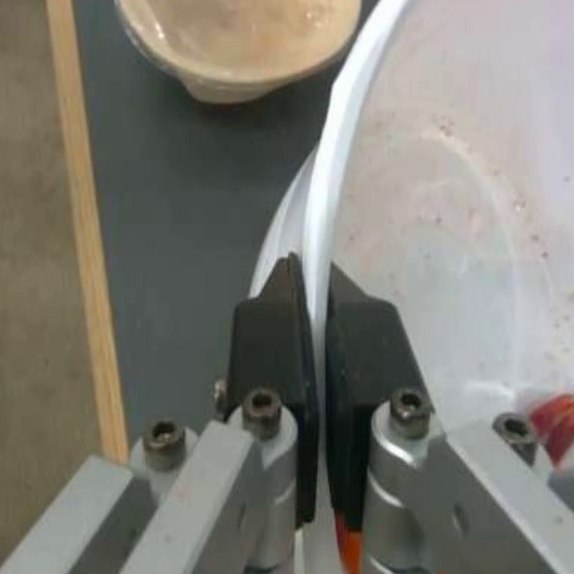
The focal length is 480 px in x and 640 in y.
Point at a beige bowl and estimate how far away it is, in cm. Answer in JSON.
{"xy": [242, 16], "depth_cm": 44.2}
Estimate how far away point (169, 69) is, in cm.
34.5
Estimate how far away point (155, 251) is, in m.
0.372
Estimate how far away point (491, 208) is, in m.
0.209
